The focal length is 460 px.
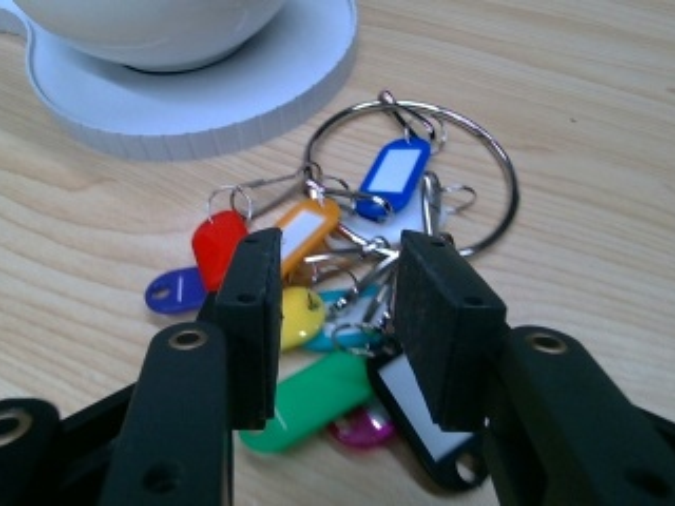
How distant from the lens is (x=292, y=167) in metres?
0.19

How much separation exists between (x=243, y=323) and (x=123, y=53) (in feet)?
0.50

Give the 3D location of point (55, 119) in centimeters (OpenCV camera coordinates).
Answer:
(-12.8, -6.1, 19.8)

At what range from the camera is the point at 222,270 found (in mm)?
156

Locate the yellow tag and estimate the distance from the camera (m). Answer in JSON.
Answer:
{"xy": [300, 315], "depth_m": 0.148}

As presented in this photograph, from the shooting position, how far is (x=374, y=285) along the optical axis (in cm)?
15.8

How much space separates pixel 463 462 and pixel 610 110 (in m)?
0.17

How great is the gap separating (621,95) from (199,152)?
0.637 feet

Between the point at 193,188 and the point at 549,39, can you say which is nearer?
the point at 193,188

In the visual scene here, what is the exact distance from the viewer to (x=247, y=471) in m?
0.13

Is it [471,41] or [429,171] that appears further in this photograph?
[471,41]

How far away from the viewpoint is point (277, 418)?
5.13 inches

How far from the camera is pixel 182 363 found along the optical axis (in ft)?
0.21

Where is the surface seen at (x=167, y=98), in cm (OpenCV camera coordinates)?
(-7.6, -6.9, 19.9)

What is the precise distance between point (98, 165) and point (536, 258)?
7.25 inches

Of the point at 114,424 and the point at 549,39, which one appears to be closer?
the point at 114,424

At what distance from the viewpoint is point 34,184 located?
0.618ft

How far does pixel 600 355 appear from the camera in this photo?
0.15 meters

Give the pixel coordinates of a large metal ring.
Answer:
(509,176)
